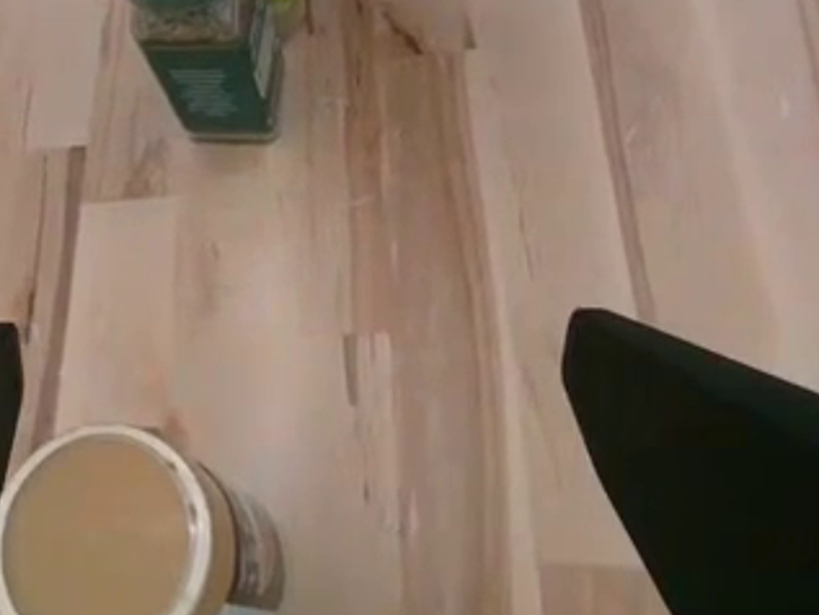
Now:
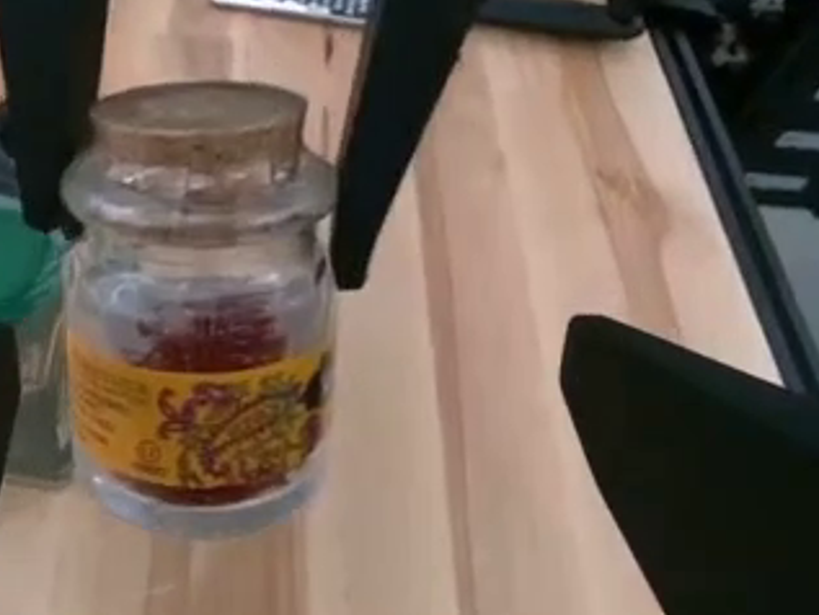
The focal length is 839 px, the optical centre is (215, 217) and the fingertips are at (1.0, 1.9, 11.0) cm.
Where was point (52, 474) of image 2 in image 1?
[262, 125]
